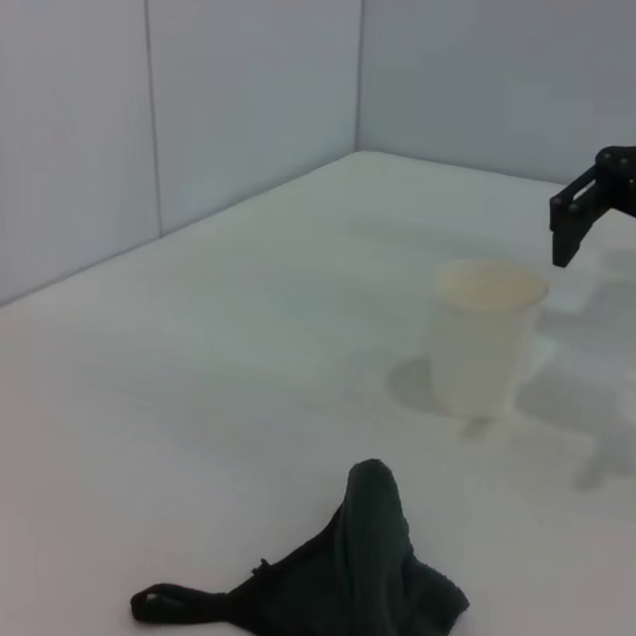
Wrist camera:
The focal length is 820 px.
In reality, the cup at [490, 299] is fifty-six millimetres wide.
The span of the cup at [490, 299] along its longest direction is ninety-seven millimetres.
